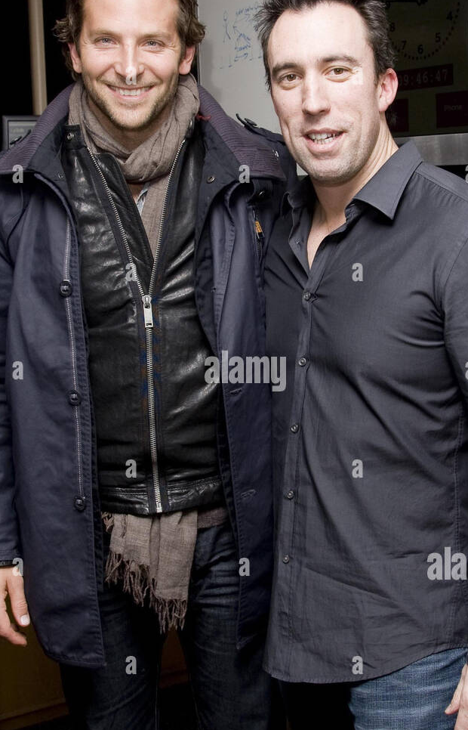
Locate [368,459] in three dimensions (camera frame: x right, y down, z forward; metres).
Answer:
(0.18, 0.13, 1.42)

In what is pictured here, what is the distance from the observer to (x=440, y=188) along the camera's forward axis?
1.43m

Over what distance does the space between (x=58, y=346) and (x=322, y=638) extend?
24.2 inches

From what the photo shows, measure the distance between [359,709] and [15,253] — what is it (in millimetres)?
900

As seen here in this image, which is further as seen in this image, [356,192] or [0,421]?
[0,421]

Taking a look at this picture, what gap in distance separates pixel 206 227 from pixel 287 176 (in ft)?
0.54

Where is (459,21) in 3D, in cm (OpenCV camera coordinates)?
(48, -73, 226)

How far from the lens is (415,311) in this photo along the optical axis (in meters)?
1.38

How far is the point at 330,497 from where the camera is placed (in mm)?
1451

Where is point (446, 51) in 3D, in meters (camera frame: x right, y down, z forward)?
(0.46, -0.68, 2.31)

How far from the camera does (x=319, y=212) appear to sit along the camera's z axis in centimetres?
161

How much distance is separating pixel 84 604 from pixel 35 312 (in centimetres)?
48

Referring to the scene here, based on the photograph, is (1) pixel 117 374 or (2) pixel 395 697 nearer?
(2) pixel 395 697

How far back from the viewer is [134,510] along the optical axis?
1706 mm

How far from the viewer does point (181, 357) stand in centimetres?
170

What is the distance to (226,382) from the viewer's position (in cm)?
164

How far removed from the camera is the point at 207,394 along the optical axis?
1.70 m

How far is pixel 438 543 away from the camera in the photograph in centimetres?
142

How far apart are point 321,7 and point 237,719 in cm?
117

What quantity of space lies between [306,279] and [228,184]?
239mm

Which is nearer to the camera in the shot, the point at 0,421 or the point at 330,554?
the point at 330,554
